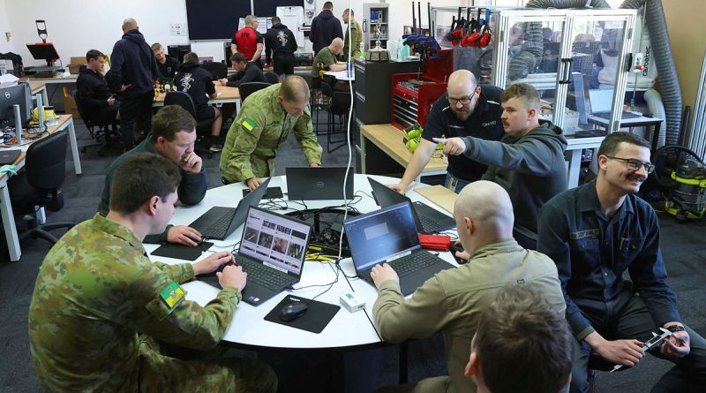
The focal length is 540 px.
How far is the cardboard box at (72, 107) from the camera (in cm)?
861.7
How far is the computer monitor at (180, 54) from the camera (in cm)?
872.7
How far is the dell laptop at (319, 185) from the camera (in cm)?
291.2
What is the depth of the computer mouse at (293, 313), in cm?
190.7
